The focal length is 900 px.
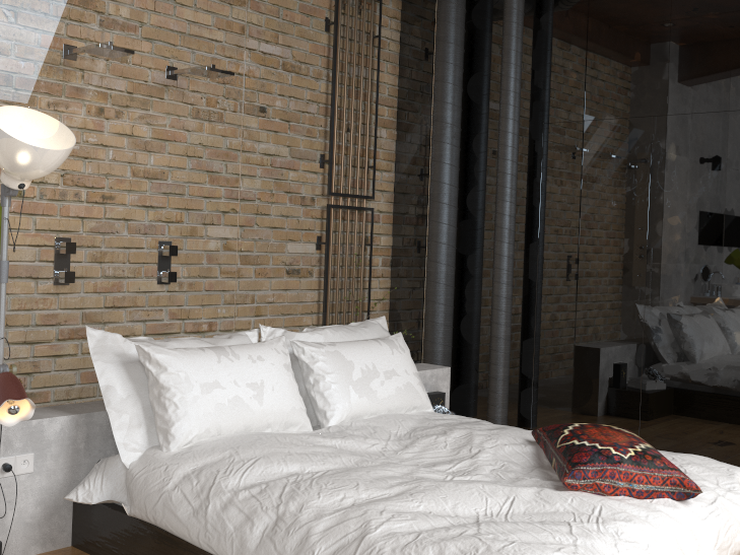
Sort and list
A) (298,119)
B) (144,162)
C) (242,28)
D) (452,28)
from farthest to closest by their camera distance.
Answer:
(452,28) → (298,119) → (242,28) → (144,162)

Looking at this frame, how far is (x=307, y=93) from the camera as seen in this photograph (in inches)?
176

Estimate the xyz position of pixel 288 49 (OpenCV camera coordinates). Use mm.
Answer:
(-396, -1115, 4378)

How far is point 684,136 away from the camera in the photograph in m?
5.12

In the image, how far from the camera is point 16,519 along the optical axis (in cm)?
328

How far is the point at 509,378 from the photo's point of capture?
576cm

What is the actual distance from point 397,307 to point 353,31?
5.02ft

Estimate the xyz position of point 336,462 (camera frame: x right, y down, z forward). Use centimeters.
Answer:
(-12, 66, 326)

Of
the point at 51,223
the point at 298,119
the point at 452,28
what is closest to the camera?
the point at 51,223

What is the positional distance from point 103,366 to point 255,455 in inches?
27.0

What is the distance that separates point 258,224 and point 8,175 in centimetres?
152

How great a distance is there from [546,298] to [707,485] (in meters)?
2.72

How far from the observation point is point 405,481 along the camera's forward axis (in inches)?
117

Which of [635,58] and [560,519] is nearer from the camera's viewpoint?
[560,519]

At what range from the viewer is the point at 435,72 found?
601cm

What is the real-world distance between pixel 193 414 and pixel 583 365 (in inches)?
118

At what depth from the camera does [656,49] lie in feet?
17.1

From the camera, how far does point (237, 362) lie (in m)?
3.54

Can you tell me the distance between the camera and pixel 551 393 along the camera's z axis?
225 inches

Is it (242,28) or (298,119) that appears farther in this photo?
(298,119)

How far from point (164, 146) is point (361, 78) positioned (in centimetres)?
131

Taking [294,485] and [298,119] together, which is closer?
[294,485]

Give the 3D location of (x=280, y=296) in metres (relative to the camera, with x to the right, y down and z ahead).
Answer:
(-0.44, 0.09, 4.43)
